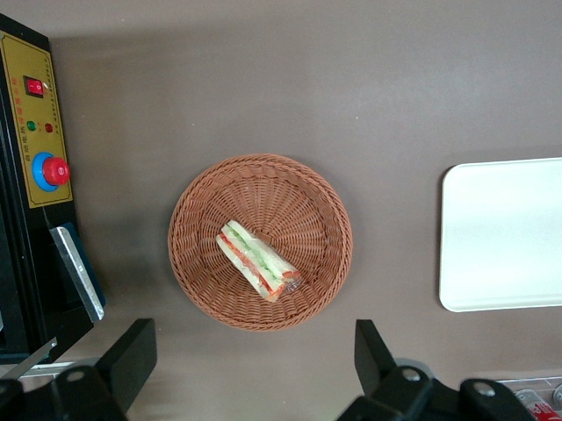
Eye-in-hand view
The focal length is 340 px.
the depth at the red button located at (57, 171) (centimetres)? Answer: 49.6 centimetres
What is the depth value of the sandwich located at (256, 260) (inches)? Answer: 20.0 inches
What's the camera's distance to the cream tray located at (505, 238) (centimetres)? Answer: 58.7 centimetres
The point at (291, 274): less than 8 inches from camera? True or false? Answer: false
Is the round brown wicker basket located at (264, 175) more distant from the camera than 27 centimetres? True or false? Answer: true
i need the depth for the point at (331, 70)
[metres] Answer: 0.539 metres
